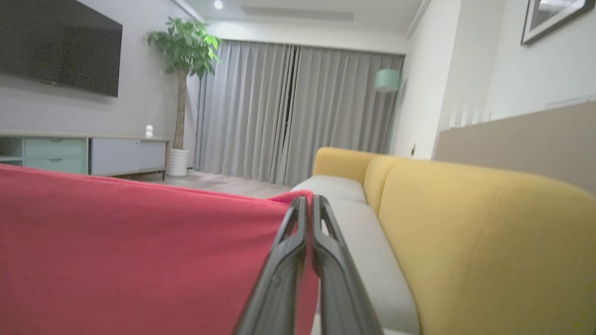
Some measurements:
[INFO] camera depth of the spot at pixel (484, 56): 1.58 meters
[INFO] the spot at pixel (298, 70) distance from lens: 3.72 meters
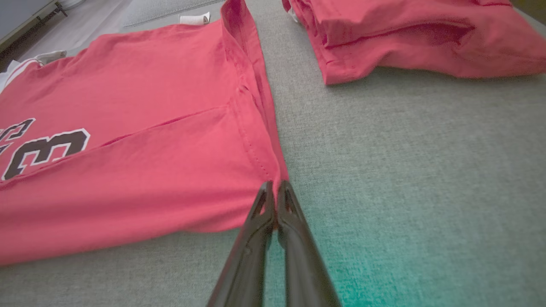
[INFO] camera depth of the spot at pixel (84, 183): 0.13 meters
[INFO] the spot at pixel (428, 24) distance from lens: 0.12 meters
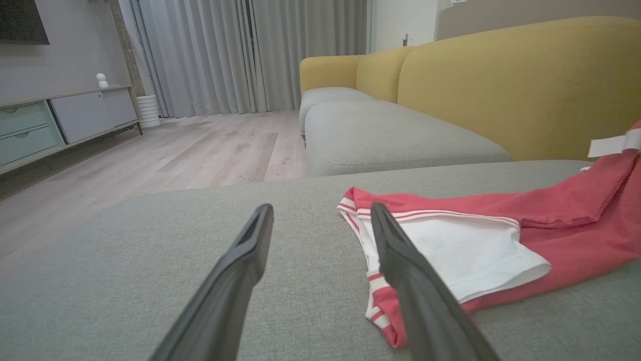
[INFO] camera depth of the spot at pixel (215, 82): 3.34 meters
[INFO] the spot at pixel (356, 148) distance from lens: 0.67 meters
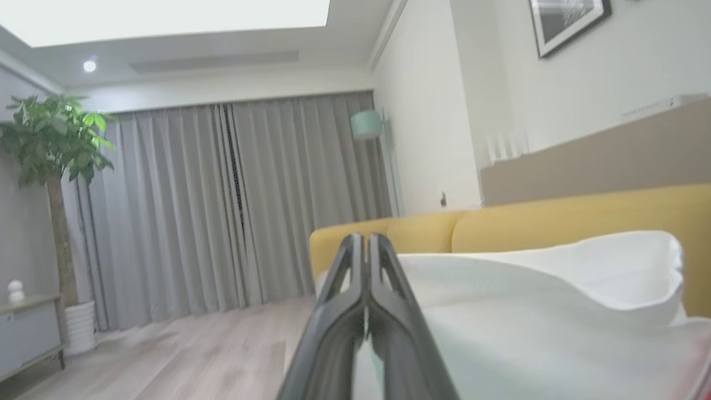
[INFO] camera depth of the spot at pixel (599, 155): 1.20 meters
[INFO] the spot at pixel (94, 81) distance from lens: 3.39 meters
